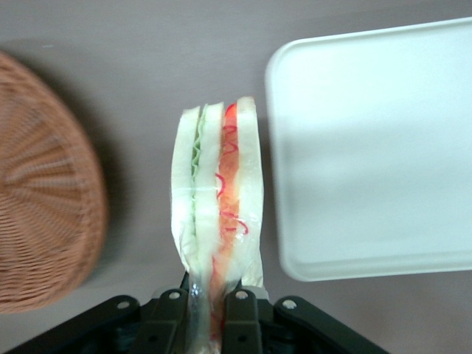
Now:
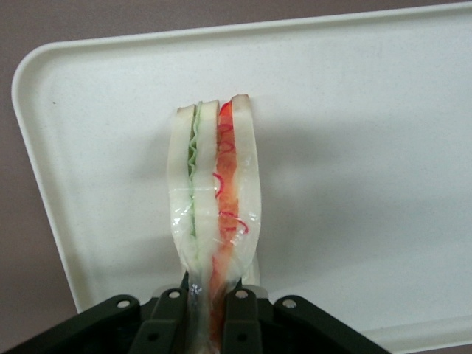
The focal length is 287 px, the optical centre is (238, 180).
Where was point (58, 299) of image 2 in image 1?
hidden
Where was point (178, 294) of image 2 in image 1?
on the gripper
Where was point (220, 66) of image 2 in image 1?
[393, 51]
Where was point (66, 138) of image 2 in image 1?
[287, 99]
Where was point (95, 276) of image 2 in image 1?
[288, 194]
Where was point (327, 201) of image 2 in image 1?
[456, 147]
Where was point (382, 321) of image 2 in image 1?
out of view
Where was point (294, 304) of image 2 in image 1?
on the gripper
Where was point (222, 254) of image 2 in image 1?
moved
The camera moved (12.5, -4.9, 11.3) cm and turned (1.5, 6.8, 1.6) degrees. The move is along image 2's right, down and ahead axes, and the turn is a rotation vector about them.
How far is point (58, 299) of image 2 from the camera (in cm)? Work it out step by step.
Match in image 1: hidden, so can't triangulate
Depth by eye ≈ 21.9 cm
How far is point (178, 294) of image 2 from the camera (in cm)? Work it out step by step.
Match in image 1: it moves with the camera, so can't triangulate
Depth by eye ≈ 11.7 cm
